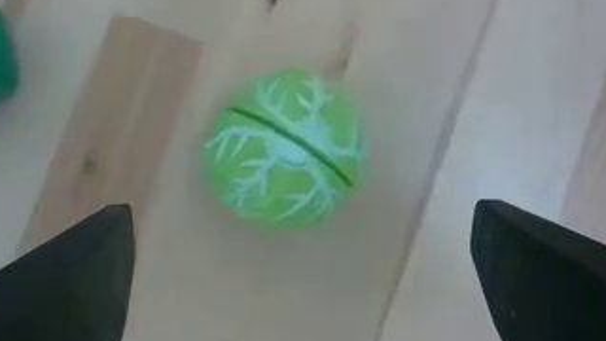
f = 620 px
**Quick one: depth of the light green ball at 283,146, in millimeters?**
179 millimeters

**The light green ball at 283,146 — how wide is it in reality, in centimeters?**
4.7 centimeters

